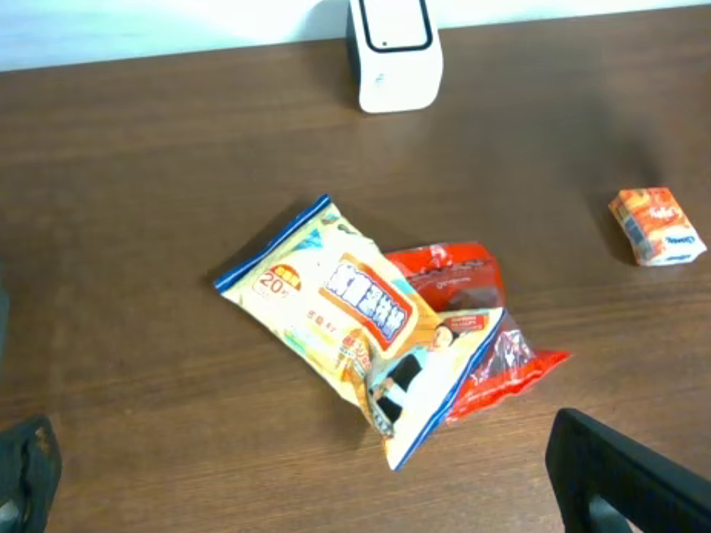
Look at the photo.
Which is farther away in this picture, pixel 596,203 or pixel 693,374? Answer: Pixel 596,203
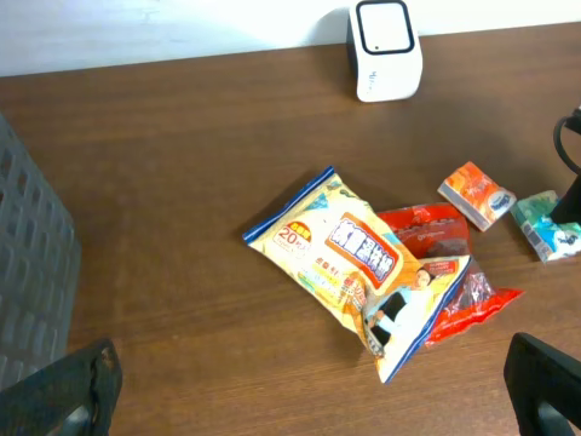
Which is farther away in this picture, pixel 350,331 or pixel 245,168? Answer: Pixel 245,168
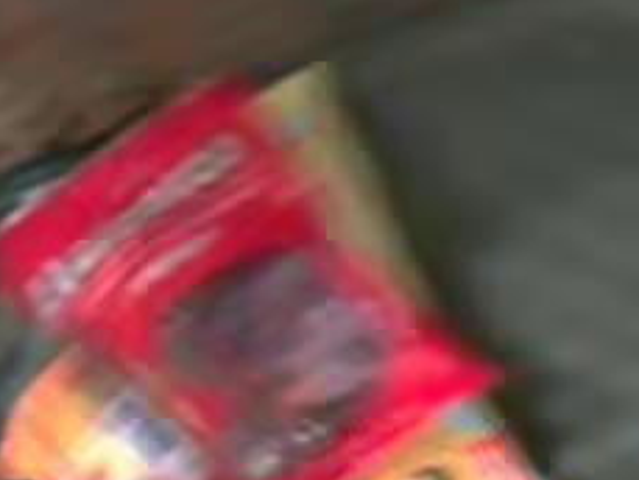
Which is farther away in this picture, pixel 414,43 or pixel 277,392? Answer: Pixel 414,43
